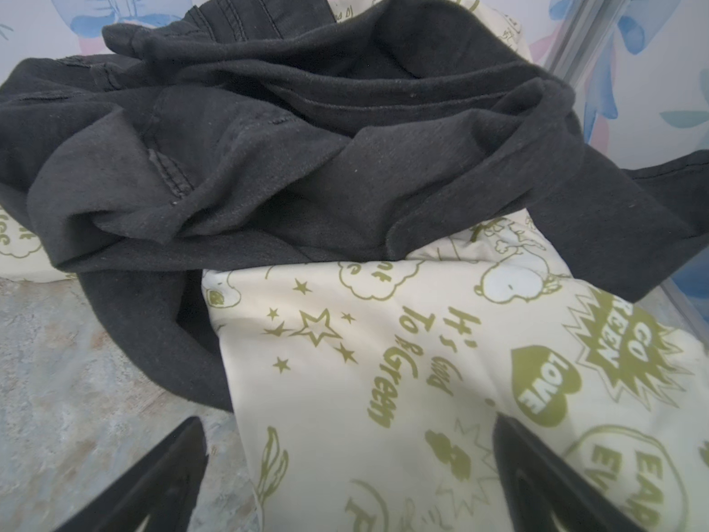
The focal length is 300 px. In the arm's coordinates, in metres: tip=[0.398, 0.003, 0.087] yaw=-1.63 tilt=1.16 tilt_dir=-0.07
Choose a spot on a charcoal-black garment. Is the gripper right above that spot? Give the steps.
Charcoal-black garment: pixel (266, 134)
Going straight down, the gripper lands at: (346, 449)
Gap right in the image ≈ -0.035 m
Gap up in the image ≈ 0.093 m
Image right, in the arm's axes = (cos(yaw), sin(yaw)) = (cos(-1.63), sin(-1.63)) = (-0.059, -0.998)
Image up, in the arm's axes = (-sin(yaw), cos(yaw)) = (0.998, -0.059)
Move = gap right × image right + gap up × image up = -0.035 × (-0.059, -0.998) + 0.093 × (0.998, -0.059) = (0.095, 0.029) m
New position = tip + move = (0.398, 0.003) + (0.095, 0.029) = (0.493, 0.032) m
Distance to move = √(0.095² + 0.029²) = 0.099 m
Lined up (within 0.02 m)? 0.099 ≥ 0.02, so no
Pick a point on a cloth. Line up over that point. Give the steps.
Cloth: pixel (378, 359)
Going straight down, the gripper lands at: (346, 449)
Gap right in the image ≈ 0.015 m
Gap up in the image ≈ 0.036 m
Image right, in the arm's axes = (cos(yaw), sin(yaw)) = (cos(-1.63), sin(-1.63)) = (-0.059, -0.998)
Image up, in the arm's axes = (-sin(yaw), cos(yaw)) = (0.998, -0.059)
Move = gap right × image right + gap up × image up = 0.015 × (-0.059, -0.998) + 0.036 × (0.998, -0.059) = (0.035, -0.017) m
New position = tip + move = (0.398, 0.003) + (0.035, -0.017) = (0.433, -0.014) m
Distance to move = √(0.035² + (-0.017)²) = 0.039 m
Lined up before the move (within 0.02 m)? 0.039 ≥ 0.02, so no
